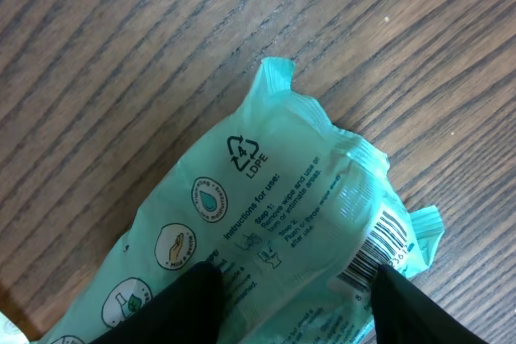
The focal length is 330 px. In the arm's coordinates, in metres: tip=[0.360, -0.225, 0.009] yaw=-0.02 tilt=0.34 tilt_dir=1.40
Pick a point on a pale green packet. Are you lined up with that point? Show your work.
Pale green packet: pixel (274, 204)
Going straight down, the gripper lands at: (291, 280)
Error right in the image ≈ -0.005 m
Error up in the image ≈ 0.025 m
Image right, in the arm's axes = (cos(yaw), sin(yaw)) = (cos(-0.02), sin(-0.02)) = (1.000, -0.020)
Image up, in the arm's axes = (-sin(yaw), cos(yaw)) = (0.020, 1.000)
Move = error right × image right + error up × image up = -0.005 × (1.000, -0.020) + 0.025 × (0.020, 1.000) = (-0.005, 0.025) m
Target = tip + move = (0.360, -0.225) + (-0.005, 0.025) = (0.355, -0.200) m
Distance to move = √((-0.005)² + 0.025²) = 0.025 m
Lined up (within 0.02 m)? 0.025 ≥ 0.02, so no
